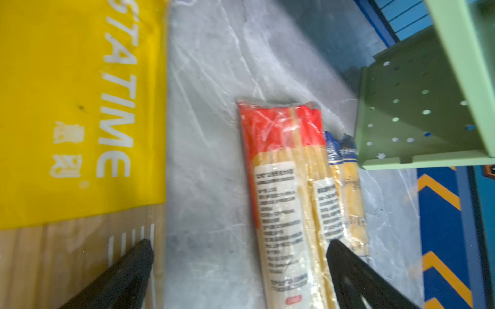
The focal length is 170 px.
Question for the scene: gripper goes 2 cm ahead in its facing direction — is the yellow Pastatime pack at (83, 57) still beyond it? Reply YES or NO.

YES

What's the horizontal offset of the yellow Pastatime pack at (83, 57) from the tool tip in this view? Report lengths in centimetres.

7.7 cm left

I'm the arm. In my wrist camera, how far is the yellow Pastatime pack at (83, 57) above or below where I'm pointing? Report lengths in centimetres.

8.7 cm up

